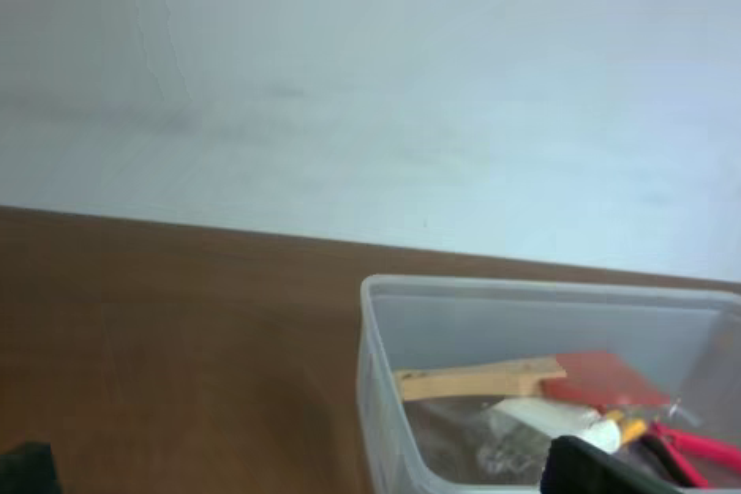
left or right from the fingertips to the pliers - right
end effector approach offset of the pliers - 22 centimeters
